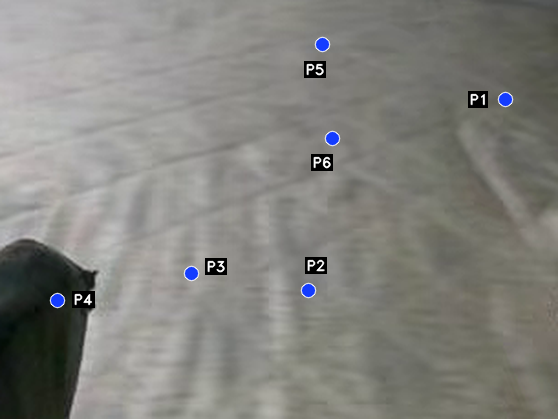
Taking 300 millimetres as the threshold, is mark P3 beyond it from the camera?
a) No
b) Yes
b
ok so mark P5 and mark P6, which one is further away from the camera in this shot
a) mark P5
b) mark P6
a
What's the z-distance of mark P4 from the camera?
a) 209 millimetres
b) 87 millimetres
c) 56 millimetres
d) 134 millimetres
b
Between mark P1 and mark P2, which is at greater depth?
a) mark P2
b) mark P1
b
